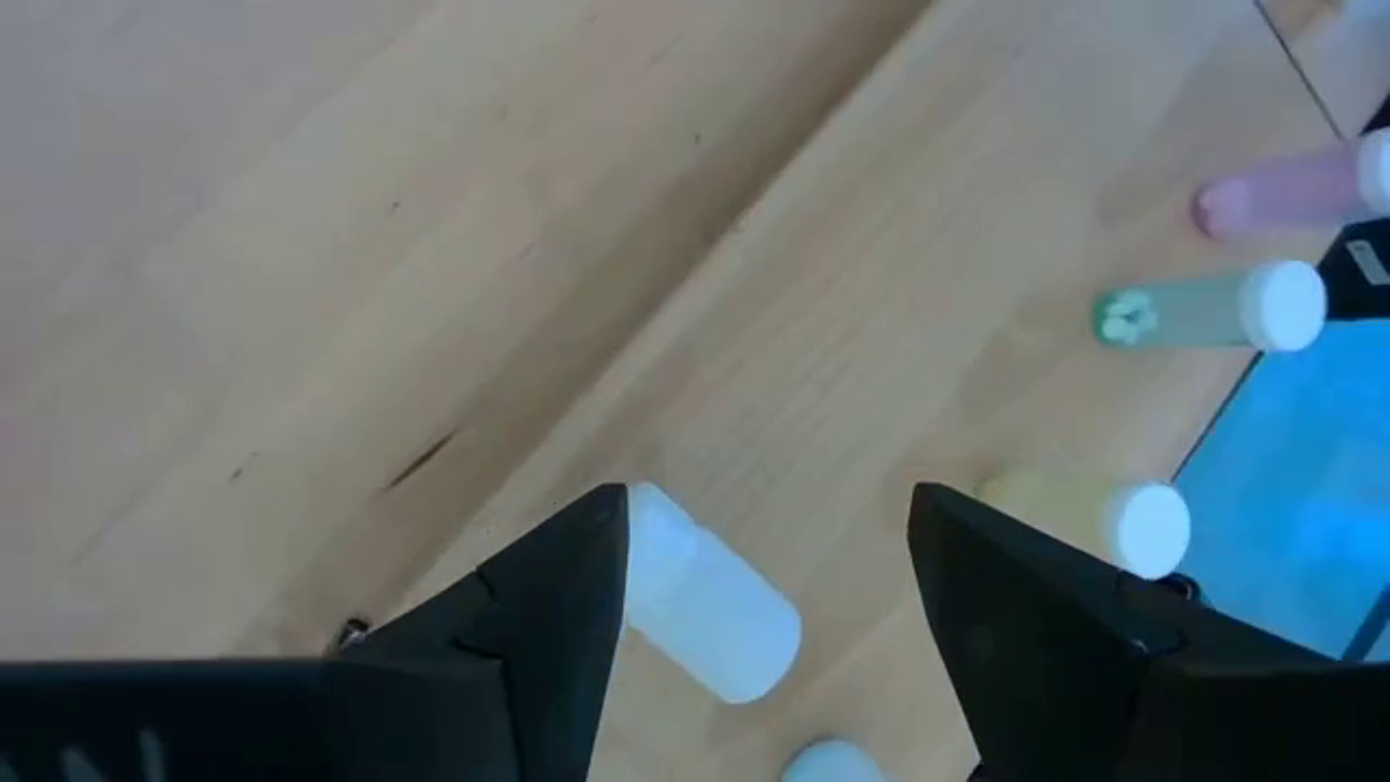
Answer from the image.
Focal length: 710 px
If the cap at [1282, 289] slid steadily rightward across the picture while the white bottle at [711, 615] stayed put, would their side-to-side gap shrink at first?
no

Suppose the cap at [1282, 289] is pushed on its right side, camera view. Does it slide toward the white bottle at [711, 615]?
yes

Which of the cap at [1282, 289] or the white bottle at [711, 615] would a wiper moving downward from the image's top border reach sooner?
the cap

